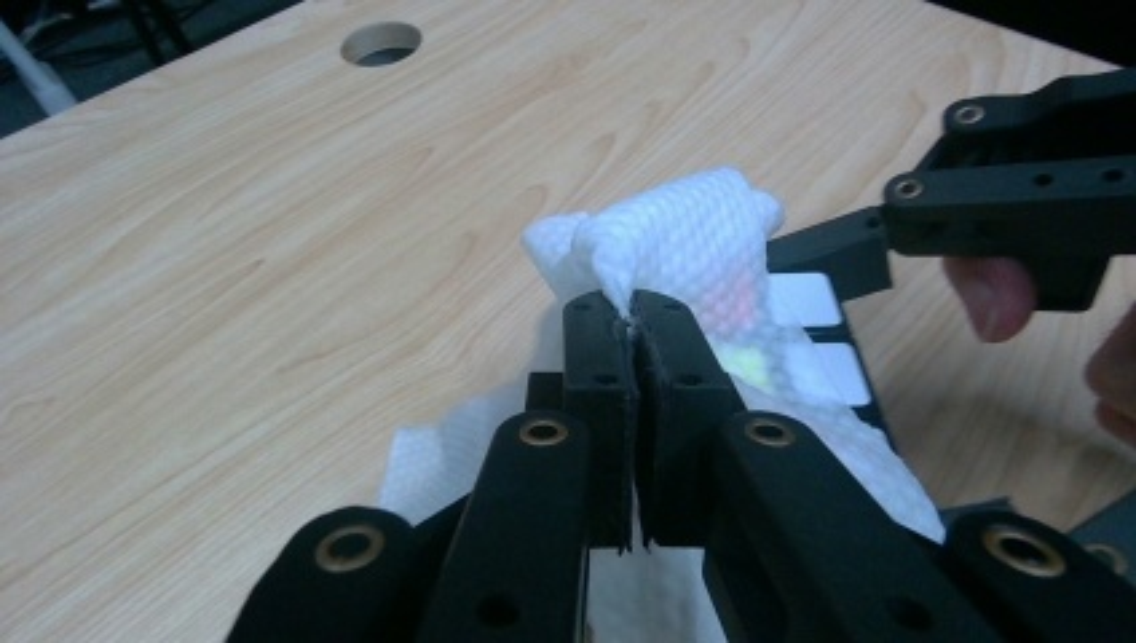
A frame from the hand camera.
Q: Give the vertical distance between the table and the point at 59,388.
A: It's 0 cm up.
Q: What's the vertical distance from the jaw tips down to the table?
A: The drop is 9 cm.
